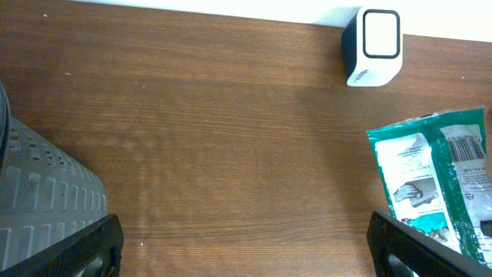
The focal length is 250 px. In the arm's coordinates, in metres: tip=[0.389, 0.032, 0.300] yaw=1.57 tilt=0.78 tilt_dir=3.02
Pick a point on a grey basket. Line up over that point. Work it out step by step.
Grey basket: pixel (54, 196)
Going straight down, the gripper lands at: (220, 222)
Offset right in the picture ≈ -0.142 m
Offset up in the picture ≈ 0.019 m
Picture right, in the arm's axes = (cos(yaw), sin(yaw)) = (cos(1.57), sin(1.57)) = (0.001, 1.000)
Picture up, in the arm's axes = (-sin(yaw), cos(yaw)) = (-1.000, 0.001)
Move = offset right × picture right + offset up × picture up = -0.142 × (0.001, 1.000) + 0.019 × (-1.000, 0.001) = (-0.019, -0.142) m
Target = tip + move = (0.389, 0.032) + (-0.019, -0.142) = (0.370, -0.110) m
Distance to move = √((-0.019)² + (-0.142)²) = 0.143 m
Lined up to begin with (within 0.02 m)? 0.143 ≥ 0.02, so no
